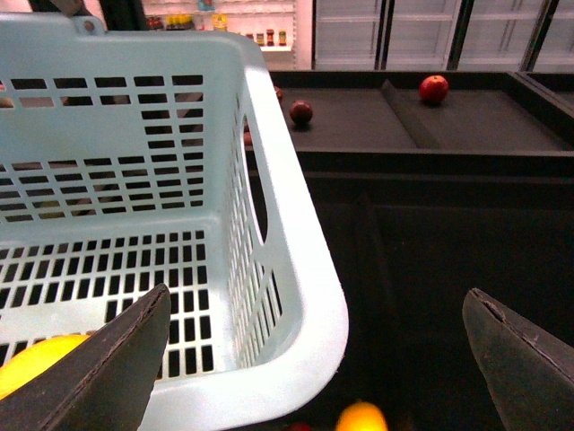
Guess how far the spot at (26, 146) is from the lens.
Answer:
It's 29.9 cm away.
Guess how far the spot at (133, 83) is from the lens.
Answer:
It's 28.0 cm away.
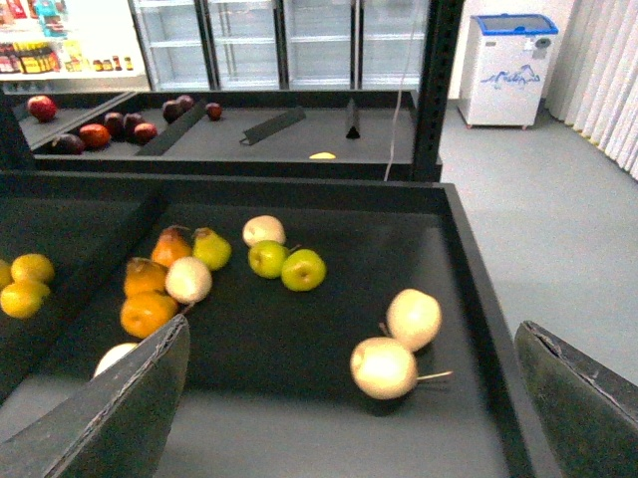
Guess how far the spot at (431, 382) is from the lens.
Answer:
It's 54.9 cm away.
Guess how far the spot at (315, 293) is from the lens.
Answer:
It's 73.3 cm away.
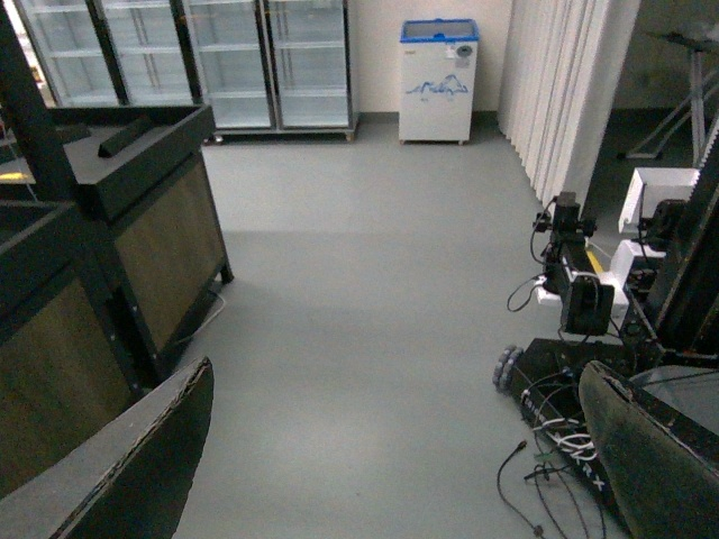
Guess how far the spot at (542, 220) is from the lens.
Answer:
It's 108.7 cm away.
Guess how far the spot at (60, 295) is from the lens.
Answer:
It's 93.2 cm away.
